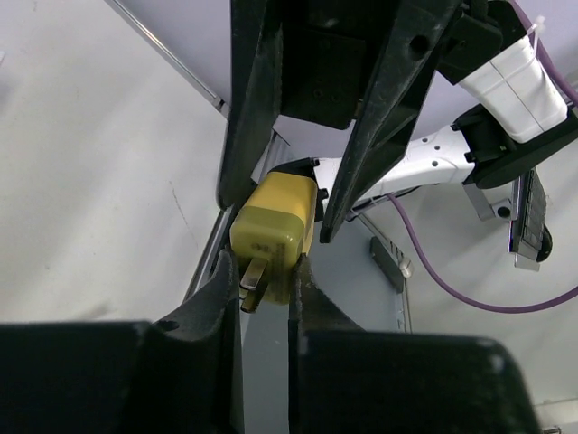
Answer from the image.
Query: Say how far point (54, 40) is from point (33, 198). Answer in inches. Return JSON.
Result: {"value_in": 9.0}
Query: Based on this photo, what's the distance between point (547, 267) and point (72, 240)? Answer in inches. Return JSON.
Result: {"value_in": 41.6}
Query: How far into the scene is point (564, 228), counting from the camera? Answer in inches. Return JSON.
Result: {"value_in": 34.2}
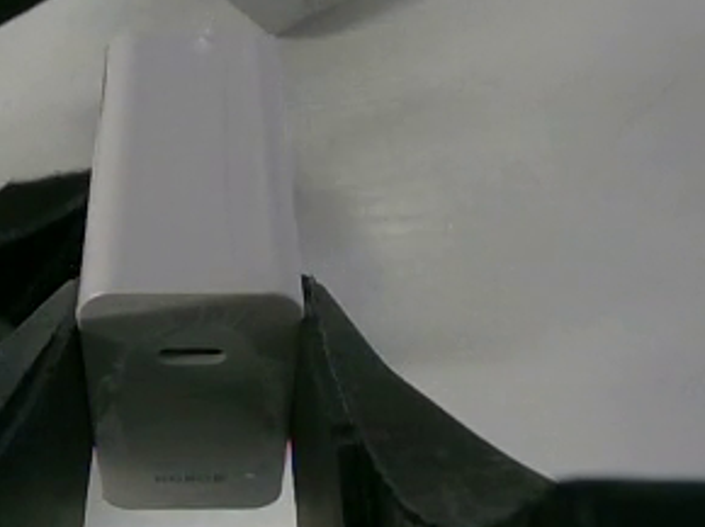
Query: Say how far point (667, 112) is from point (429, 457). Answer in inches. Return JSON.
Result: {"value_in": 11.8}
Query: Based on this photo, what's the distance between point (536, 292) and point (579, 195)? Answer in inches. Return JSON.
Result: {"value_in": 1.5}
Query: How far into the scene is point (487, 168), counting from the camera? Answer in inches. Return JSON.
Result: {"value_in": 14.7}
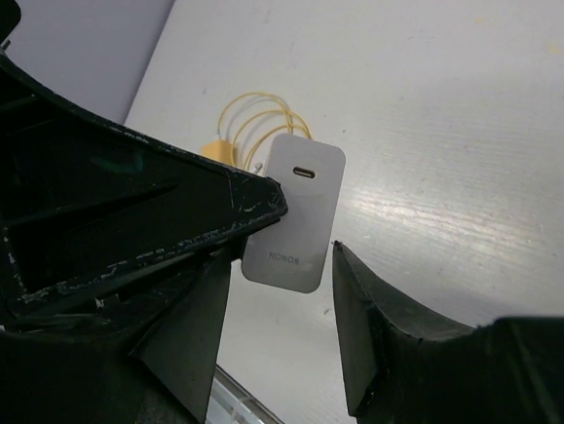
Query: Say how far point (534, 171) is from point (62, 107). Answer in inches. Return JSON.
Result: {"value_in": 11.6}
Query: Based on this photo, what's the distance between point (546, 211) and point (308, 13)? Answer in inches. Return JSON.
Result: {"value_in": 14.3}
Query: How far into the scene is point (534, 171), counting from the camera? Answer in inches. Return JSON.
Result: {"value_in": 10.7}
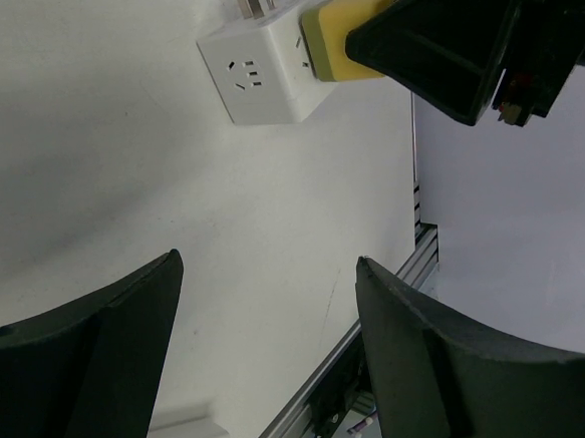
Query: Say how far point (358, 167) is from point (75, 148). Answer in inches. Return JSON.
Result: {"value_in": 11.7}
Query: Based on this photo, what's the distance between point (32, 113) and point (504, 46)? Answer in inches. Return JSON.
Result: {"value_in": 7.9}
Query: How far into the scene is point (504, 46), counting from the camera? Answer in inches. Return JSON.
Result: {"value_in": 5.8}
